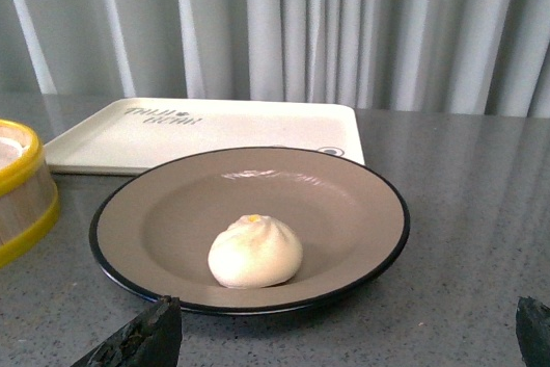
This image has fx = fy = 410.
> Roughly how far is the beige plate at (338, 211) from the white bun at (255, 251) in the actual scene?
125 millimetres.
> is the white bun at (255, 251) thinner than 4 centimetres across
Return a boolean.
False
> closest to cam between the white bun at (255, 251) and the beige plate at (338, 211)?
The white bun.
